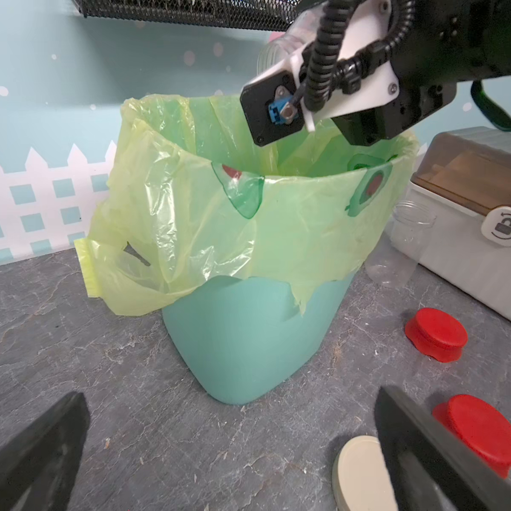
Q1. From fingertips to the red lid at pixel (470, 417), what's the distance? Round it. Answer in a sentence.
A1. The red lid at pixel (470, 417) sits 34cm from the gripper's fingertips.

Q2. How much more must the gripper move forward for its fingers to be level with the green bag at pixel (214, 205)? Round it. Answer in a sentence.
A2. Projected onto the approach axis, the distance from the fingertips to the green bag comes to 9cm.

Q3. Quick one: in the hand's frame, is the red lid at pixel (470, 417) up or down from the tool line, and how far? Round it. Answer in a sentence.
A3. The gripper's vertical error to the red lid at pixel (470, 417), expressed in its own frame, is 19cm down.

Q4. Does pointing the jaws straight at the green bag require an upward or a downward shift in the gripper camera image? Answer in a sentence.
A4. In the camera picture, the vertical way to aim at the green bag is up.

